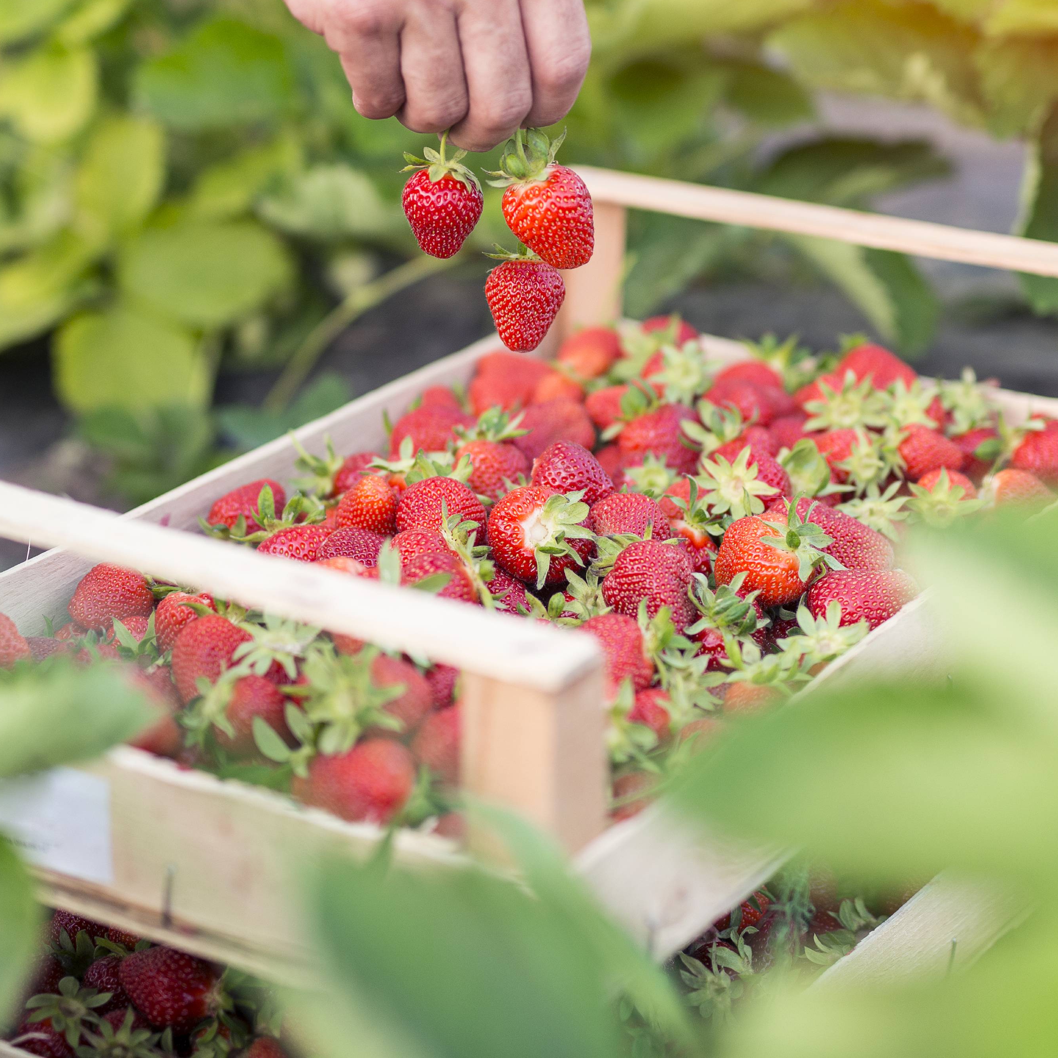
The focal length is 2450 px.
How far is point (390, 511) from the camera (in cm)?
95.4
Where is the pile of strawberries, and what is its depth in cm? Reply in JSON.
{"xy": [575, 542], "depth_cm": 92.4}
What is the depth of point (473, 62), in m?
0.856
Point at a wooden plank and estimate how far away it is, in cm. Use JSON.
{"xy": [225, 572], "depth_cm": 74.6}
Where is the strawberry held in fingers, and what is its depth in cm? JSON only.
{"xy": [441, 200], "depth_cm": 92.9}
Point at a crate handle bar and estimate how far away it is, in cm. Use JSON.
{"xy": [931, 240], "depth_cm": 106.0}
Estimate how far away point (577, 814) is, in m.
0.733
